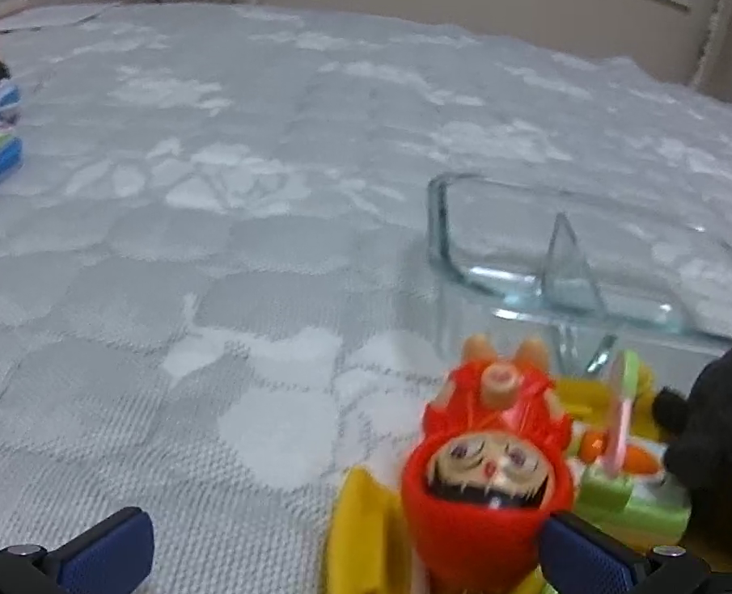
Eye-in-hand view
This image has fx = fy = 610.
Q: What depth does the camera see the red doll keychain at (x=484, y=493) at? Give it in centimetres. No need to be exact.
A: It's 16cm away.
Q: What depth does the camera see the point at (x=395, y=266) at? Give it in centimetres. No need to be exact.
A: It's 34cm away.
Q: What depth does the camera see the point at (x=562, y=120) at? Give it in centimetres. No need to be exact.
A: It's 69cm away.
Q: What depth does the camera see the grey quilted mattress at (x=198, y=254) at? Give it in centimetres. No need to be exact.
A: It's 32cm away.
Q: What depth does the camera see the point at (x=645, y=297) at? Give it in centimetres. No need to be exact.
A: It's 36cm away.
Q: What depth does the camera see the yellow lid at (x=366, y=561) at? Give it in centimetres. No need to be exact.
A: It's 17cm away.
